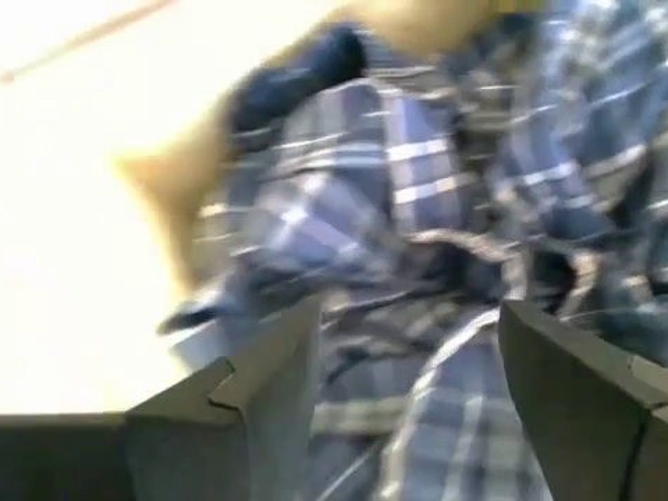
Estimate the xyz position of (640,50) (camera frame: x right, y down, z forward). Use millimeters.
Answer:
(138, -90, 190)

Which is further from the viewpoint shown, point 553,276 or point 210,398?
point 553,276

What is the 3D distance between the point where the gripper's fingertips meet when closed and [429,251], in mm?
100

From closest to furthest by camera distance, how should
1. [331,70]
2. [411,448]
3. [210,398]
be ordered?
[210,398], [411,448], [331,70]

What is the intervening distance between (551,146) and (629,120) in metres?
0.044

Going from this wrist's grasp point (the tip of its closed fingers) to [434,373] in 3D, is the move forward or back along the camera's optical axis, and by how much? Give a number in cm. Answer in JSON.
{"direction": "forward", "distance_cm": 6.0}

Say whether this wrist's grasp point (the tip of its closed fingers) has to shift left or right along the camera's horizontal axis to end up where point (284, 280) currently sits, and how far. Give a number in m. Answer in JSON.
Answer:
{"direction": "left", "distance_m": 0.042}

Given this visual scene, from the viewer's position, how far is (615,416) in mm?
61

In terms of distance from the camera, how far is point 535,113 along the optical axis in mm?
182

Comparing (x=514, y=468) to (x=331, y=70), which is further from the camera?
(x=331, y=70)

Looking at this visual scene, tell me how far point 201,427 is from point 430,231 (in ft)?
0.529

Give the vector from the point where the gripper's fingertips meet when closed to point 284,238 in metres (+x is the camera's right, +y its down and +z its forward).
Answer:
(-0.041, -0.024, 0.090)

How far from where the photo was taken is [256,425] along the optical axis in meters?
0.064

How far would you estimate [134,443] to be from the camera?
0.122 ft

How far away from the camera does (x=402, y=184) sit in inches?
7.63

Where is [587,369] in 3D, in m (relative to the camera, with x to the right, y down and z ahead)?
(0.040, 0.019, 0.067)

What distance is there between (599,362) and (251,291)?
0.535 ft

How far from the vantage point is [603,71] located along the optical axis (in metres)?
0.193

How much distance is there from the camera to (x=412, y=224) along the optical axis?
196 millimetres

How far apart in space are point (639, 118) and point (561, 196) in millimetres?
54

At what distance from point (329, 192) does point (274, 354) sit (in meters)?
0.128

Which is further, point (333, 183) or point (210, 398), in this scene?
point (333, 183)

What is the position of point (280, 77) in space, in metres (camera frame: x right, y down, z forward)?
(-0.026, -0.087, 0.227)

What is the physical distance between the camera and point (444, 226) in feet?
0.648

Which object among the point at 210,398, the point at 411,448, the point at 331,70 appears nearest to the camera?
the point at 210,398

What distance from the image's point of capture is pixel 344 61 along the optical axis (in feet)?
0.749

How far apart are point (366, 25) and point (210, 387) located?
8.40 inches
